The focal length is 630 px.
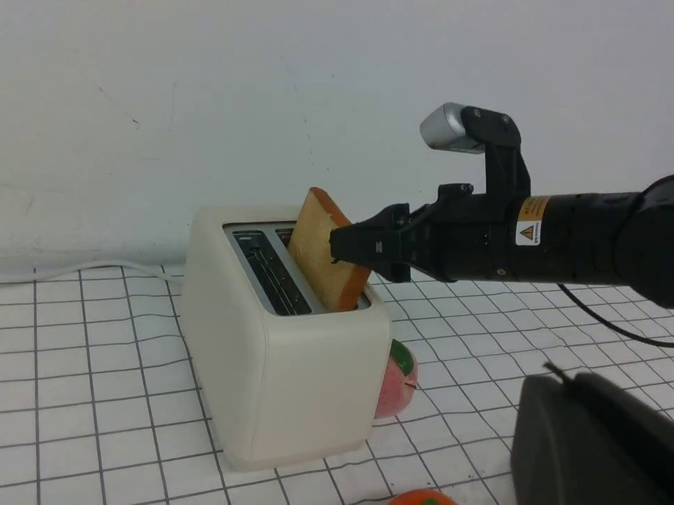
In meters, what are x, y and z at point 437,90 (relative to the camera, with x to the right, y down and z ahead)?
(0.130, -0.210, 0.832)

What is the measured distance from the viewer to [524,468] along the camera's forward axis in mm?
110

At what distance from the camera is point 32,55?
2.064 ft

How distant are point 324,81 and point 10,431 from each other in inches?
19.76

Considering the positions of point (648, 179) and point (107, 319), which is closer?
point (107, 319)

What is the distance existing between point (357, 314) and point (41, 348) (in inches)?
13.64

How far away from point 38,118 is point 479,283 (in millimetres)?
643

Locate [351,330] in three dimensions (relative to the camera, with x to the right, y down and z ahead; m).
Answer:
(0.011, 0.062, 0.502)

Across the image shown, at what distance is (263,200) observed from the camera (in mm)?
828

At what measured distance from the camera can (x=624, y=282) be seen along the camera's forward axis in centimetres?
35.8

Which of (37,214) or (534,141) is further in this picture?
(534,141)

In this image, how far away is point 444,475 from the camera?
2.026 ft

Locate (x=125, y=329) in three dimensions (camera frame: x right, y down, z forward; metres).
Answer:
(-0.234, 0.085, 0.693)

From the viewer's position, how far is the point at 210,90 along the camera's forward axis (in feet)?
2.36

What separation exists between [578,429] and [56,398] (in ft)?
1.92

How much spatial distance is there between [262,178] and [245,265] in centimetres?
29.6

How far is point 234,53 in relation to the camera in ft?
2.31

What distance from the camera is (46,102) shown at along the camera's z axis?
65.9cm

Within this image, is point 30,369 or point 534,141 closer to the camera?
point 30,369

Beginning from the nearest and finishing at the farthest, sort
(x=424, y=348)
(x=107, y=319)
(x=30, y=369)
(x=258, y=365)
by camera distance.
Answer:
(x=258, y=365)
(x=30, y=369)
(x=107, y=319)
(x=424, y=348)

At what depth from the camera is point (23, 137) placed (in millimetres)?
670

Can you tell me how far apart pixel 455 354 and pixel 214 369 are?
355mm

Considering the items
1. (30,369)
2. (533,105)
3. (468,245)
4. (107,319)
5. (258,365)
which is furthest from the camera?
(533,105)
